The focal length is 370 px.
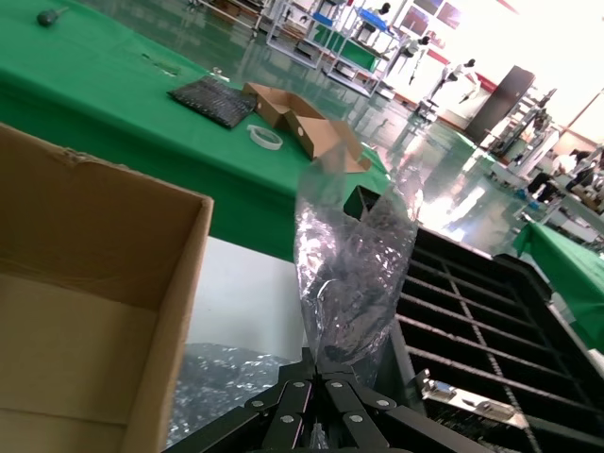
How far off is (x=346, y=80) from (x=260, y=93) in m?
5.803

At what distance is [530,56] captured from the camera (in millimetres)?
6355

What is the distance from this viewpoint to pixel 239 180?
80.2 centimetres

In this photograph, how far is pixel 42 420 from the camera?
0.276 meters

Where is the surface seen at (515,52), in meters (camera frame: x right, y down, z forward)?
(3.766, -3.006, 6.380)

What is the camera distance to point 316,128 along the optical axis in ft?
3.591

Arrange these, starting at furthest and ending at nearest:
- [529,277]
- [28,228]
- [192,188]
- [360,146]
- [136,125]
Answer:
[360,146], [192,188], [136,125], [529,277], [28,228]

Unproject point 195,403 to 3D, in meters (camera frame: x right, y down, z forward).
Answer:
(-0.092, 0.158, 0.325)

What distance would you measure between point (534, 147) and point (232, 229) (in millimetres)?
6603

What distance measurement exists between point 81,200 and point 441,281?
1.395 feet

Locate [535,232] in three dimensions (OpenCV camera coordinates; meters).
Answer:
(1.085, 0.035, 1.688)

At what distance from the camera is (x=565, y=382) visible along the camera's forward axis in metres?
0.428

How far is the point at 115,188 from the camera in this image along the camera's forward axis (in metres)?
0.301

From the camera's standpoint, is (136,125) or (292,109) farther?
(292,109)

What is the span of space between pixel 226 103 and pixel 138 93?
243mm

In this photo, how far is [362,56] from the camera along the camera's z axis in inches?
245.88

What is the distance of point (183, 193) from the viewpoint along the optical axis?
0.310 meters

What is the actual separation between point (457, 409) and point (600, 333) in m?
1.434

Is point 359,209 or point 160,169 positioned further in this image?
point 160,169

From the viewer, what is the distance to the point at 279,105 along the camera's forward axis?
49.12 inches

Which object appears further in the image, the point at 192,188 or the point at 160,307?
the point at 192,188

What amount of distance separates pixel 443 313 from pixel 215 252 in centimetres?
29.9

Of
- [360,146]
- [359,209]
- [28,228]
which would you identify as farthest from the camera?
[360,146]
